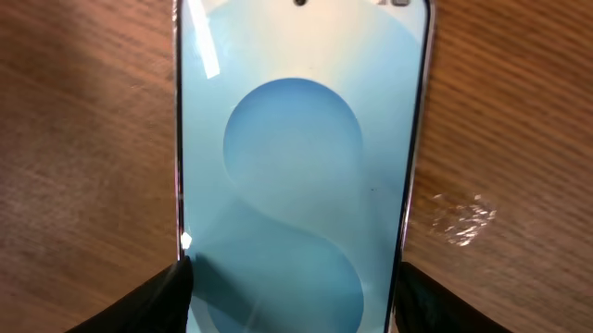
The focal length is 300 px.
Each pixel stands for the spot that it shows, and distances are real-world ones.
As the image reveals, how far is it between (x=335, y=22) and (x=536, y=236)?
94 millimetres

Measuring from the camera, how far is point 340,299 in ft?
0.329

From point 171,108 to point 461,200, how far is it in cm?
9.8

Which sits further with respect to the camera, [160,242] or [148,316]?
[160,242]

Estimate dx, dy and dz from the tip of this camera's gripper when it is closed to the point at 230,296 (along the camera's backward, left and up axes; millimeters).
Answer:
(-6, 21, -9)

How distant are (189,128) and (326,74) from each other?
0.148ft

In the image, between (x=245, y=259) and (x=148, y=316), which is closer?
(x=148, y=316)

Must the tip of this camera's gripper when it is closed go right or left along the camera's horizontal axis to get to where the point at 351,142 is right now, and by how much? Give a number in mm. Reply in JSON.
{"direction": "right", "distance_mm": 18}

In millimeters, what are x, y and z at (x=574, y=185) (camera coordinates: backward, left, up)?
(-94, -89, -6)

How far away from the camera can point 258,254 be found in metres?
0.098

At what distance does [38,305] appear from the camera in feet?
0.368

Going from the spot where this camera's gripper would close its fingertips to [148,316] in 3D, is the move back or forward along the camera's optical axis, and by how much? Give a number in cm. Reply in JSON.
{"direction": "back", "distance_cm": 2.7}

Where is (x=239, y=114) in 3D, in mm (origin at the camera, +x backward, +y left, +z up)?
(-90, 16, 15)

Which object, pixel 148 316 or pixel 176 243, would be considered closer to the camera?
pixel 148 316

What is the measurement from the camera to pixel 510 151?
0.093 meters

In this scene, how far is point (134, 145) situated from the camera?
0.323ft

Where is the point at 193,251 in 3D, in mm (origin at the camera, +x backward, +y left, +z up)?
(-99, 33, -28)

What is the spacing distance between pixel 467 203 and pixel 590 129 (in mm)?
42

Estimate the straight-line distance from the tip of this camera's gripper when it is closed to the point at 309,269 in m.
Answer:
0.007

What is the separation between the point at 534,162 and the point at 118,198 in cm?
13.6

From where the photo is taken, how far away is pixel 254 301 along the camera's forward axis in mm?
101

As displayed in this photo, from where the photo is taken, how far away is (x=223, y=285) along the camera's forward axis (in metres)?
0.100

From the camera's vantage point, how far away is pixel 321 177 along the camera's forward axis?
0.305 feet

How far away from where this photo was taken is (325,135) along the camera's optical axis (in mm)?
90
